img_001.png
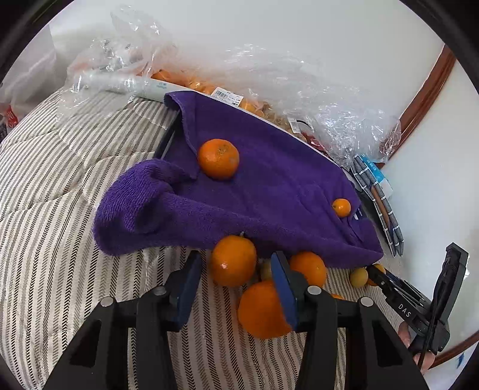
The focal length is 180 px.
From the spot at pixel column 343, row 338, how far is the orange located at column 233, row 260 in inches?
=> 6.3
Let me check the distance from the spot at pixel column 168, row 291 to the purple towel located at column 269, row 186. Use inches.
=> 6.8
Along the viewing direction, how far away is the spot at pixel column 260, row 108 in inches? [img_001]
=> 13.0
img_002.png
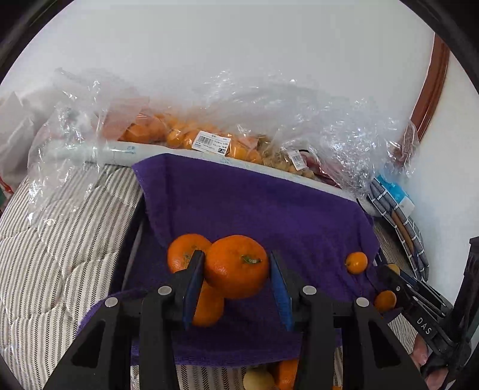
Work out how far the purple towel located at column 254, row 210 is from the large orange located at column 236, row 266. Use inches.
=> 5.4
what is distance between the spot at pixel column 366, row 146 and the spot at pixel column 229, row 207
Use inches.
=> 11.4
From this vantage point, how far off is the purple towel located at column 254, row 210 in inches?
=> 9.1
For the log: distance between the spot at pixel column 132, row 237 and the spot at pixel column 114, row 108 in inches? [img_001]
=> 7.9
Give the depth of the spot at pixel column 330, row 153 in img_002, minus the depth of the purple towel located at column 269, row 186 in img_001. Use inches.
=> 4.0
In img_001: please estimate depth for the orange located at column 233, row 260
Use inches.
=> 4.4
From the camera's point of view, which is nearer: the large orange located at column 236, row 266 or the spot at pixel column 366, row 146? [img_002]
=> large orange located at column 236, row 266
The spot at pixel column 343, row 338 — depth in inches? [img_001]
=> 5.3
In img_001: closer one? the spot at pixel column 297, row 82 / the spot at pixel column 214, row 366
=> spot at pixel column 214, row 366
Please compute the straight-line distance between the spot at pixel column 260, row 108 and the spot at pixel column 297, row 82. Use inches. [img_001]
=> 5.1
